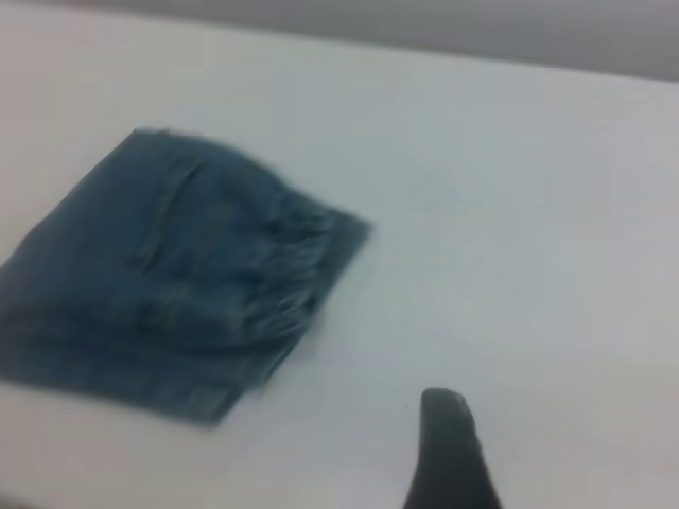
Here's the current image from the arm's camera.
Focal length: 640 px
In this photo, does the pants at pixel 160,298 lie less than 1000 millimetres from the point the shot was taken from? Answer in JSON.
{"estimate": true}
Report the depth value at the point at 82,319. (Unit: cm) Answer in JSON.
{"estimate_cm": 50.9}
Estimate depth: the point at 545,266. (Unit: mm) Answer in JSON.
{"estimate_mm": 526}
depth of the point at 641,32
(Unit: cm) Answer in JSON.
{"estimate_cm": 70.3}
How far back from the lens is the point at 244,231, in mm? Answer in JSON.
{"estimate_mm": 554}
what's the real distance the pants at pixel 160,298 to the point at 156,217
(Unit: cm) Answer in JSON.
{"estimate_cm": 9.2}
